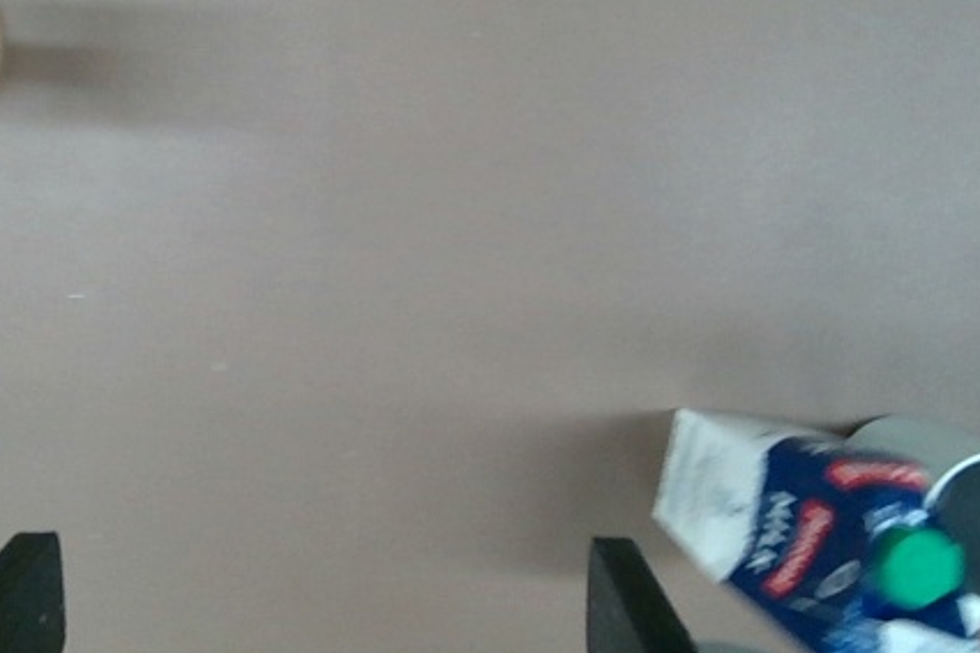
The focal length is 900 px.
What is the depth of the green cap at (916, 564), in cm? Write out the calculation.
Real size ~ 3.2 cm
Endpoints: (914, 530), (920, 608)
Size in pixels = sqrt((920 - 914)**2 + (608 - 530)**2) = 78 px
Distance from the camera = focal length * real size / size in pixels = 900 * 3.2 / 78 = 36.9 cm
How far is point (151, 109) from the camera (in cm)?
55.4
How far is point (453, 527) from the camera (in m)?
0.563
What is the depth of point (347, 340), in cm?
55.9
